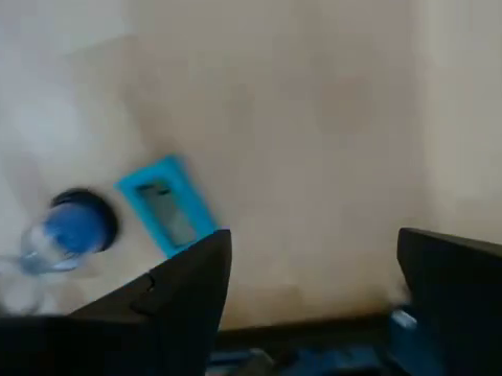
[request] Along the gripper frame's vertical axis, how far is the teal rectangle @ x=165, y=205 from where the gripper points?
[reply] 0.024 metres down
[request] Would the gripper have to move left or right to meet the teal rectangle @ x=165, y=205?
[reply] left
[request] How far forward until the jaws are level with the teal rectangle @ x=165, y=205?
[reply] 0.087 metres
